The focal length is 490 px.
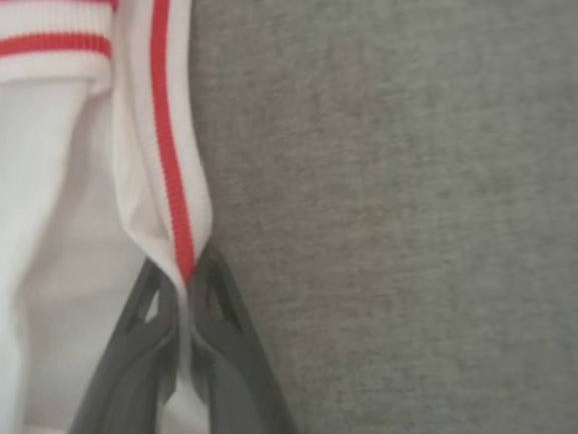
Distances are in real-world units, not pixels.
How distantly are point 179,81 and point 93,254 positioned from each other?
40 mm

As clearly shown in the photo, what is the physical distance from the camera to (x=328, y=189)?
103 mm

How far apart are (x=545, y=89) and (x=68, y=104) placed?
0.092 metres

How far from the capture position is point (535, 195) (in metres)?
0.103

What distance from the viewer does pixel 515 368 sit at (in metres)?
0.103

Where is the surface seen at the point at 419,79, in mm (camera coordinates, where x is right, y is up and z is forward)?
(25, 27, 104)

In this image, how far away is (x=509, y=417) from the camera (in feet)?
0.338

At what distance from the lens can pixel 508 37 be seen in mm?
104

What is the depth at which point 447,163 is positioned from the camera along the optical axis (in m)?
0.103

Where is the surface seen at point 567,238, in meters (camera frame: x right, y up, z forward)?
(0.052, -0.004, 0.103)

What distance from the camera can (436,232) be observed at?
10.3cm

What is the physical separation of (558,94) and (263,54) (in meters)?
0.057

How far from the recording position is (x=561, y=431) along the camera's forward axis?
0.103 metres

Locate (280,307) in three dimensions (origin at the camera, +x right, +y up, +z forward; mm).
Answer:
(-2, -19, 102)

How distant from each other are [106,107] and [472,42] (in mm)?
73

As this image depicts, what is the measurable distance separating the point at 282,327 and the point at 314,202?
0.026m

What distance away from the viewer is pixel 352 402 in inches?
4.02
